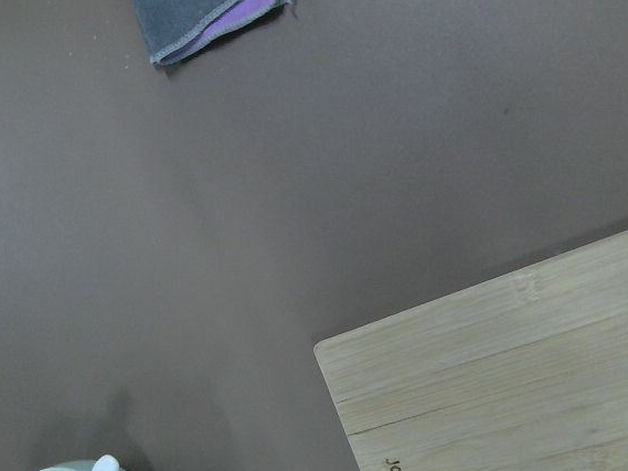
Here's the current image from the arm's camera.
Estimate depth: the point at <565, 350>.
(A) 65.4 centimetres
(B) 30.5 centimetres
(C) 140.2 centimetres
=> B
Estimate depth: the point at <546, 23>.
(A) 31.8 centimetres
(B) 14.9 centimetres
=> A
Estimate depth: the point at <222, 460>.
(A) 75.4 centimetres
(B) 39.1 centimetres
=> B
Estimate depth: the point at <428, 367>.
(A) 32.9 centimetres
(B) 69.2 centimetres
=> A
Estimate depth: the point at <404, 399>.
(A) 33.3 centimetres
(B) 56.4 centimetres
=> A
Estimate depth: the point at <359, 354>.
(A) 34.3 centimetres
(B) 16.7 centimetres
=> A
